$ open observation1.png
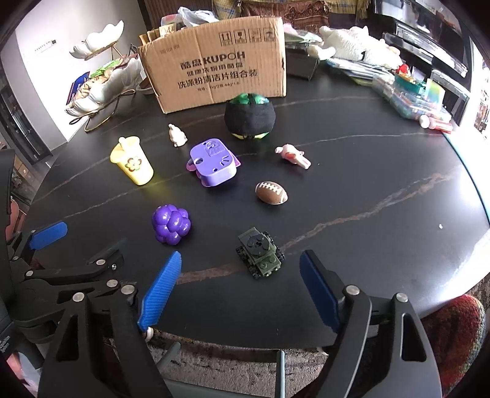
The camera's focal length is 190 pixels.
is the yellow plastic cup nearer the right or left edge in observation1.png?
Left

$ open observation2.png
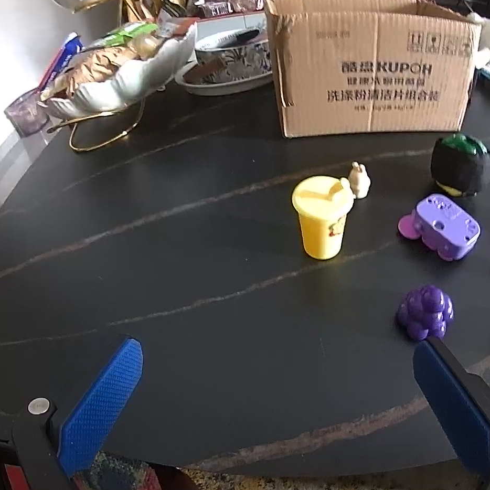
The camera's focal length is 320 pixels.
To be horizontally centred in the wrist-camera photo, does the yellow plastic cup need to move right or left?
Left

